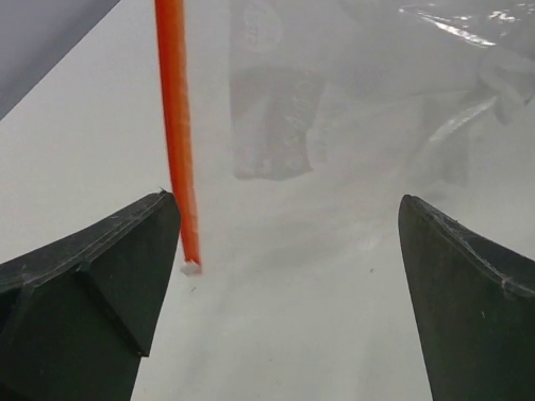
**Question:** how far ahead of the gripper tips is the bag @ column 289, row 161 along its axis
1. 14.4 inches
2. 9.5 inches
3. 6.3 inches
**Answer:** 2

